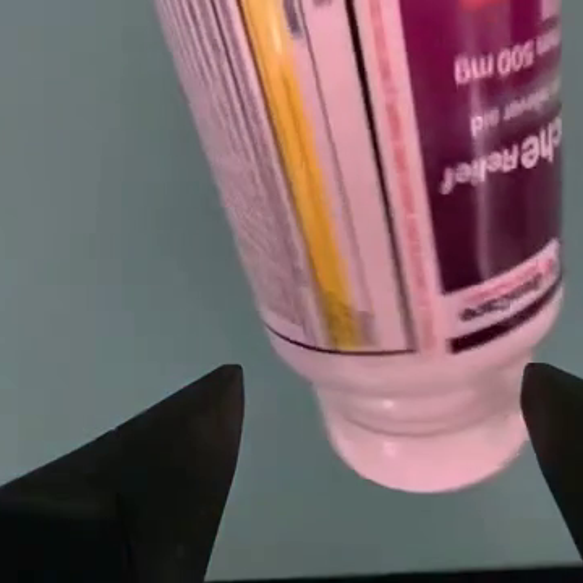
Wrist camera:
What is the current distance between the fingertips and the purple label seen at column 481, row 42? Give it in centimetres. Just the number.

6.6

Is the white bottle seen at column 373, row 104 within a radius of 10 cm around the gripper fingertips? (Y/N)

Y.

